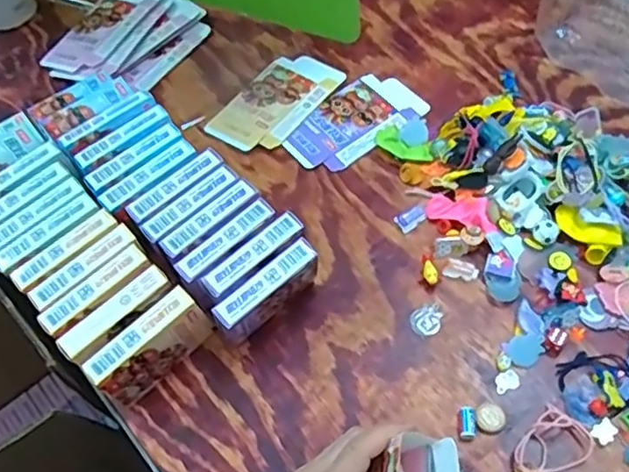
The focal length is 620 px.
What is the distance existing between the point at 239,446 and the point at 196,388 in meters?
0.06

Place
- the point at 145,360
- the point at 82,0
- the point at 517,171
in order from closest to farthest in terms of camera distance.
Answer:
the point at 145,360 → the point at 517,171 → the point at 82,0

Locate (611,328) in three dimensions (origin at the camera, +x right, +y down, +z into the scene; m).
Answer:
(0.249, 0.078, 0.499)

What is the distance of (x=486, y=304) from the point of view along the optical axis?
525 mm

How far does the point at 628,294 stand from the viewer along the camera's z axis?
505 millimetres

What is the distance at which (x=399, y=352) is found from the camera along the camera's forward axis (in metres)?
0.51

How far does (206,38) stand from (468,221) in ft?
1.28

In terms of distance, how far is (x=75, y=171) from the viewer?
571mm

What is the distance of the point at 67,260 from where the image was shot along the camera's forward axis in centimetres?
51.9

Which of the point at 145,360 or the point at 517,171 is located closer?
the point at 145,360

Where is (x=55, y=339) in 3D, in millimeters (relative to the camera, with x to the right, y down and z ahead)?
(-196, 79, 480)

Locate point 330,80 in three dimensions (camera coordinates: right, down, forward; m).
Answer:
(0.018, -0.171, 0.680)

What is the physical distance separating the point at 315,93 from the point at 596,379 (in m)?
0.40

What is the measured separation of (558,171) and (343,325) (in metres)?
0.24

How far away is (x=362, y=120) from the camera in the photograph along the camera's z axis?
25.41 inches

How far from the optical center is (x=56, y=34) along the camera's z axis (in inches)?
29.84

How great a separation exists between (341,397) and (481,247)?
0.594ft

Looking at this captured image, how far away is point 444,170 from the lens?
0.58 m

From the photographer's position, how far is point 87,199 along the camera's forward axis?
552 millimetres

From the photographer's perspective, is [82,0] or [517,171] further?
[82,0]

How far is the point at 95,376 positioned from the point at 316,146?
1.000 ft

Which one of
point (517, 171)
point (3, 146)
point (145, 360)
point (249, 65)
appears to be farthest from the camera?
point (249, 65)

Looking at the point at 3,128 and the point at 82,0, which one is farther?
the point at 82,0
